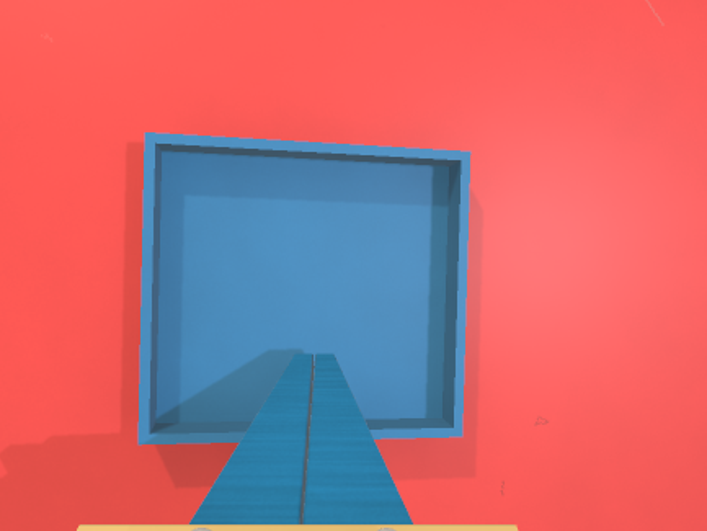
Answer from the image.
The 3D distance between pixel x=195, y=30 and the tray located at x=301, y=281 comes to 0.086 m.
The 3D distance between pixel x=564, y=123 and pixel x=510, y=93 comes to 0.022 m.
Seen from the camera, the tray located at x=301, y=281 lies at a depth of 0.176 m.
Of the two, pixel x=663, y=56 and pixel x=116, y=303, the one nearest the camera is pixel x=116, y=303.
A straight line from pixel x=116, y=303 to pixel x=663, y=56 would be 0.208 m long.
Pixel x=297, y=110 has a depth from the camera of 0.178 m.
